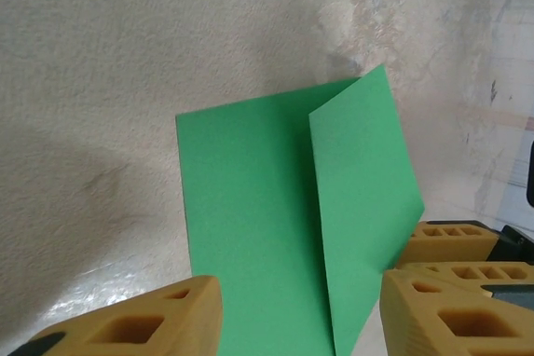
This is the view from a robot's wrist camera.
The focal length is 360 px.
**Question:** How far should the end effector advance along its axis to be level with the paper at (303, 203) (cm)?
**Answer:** Around 5.9 cm to go.

